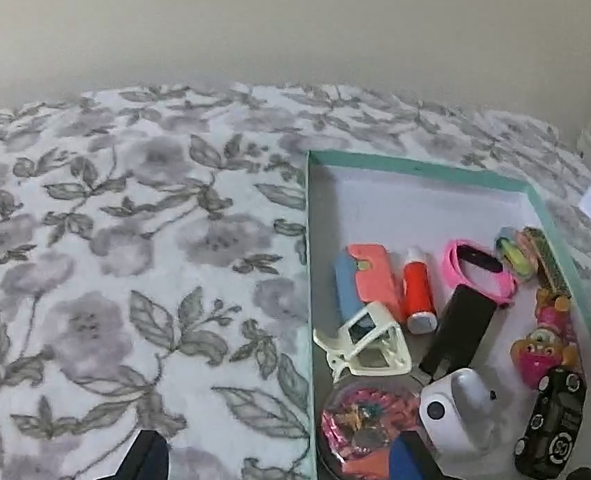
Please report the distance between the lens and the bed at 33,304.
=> Estimated at 11.1 inches.
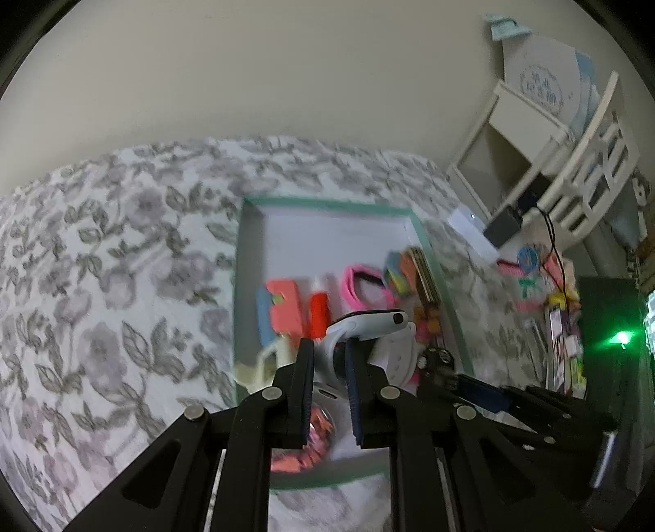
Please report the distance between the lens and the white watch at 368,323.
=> Estimated at 4.8 inches.
